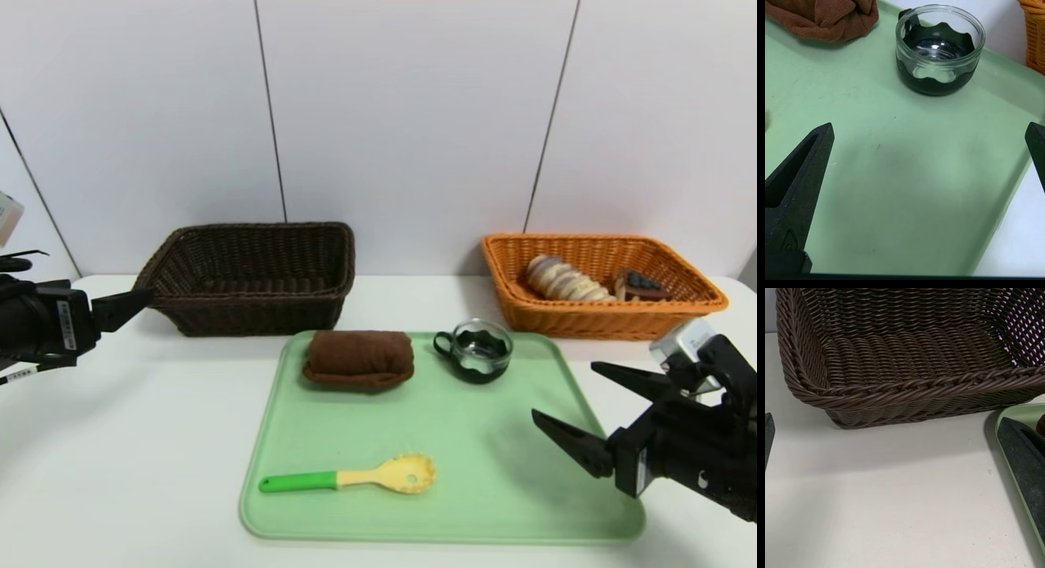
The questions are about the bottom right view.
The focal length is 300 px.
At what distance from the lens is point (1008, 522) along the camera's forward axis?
0.948 ft

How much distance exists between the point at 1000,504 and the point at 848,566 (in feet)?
0.497

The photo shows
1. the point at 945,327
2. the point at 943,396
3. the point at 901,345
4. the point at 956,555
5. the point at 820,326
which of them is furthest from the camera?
the point at 945,327

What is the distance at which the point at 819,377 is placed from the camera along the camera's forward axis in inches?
11.86

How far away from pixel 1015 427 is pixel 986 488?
0.660ft

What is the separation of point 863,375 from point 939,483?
0.148 metres

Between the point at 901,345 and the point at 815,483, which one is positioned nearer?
the point at 815,483

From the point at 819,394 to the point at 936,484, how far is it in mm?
146

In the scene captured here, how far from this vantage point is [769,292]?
0.342m

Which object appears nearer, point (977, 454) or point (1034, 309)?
point (977, 454)

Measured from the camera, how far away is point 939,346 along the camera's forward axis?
0.390 m

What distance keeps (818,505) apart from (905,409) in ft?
0.399

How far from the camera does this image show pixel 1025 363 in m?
0.378

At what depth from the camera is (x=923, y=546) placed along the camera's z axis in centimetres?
26.5

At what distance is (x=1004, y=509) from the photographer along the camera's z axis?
29.5cm

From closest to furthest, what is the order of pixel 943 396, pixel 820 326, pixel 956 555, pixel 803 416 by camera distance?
pixel 943 396 < pixel 956 555 < pixel 803 416 < pixel 820 326

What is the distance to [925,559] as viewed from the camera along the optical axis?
0.260 metres

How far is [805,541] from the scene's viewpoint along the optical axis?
25.1 centimetres

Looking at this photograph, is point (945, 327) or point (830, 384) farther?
point (945, 327)

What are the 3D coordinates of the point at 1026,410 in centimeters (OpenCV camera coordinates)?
(13.1, -1.9, 35.2)

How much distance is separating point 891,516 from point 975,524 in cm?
7.6

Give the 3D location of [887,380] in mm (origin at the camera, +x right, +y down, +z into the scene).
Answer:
(-22, -55, 350)

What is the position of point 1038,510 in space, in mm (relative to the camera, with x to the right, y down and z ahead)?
(41, 26, 100)
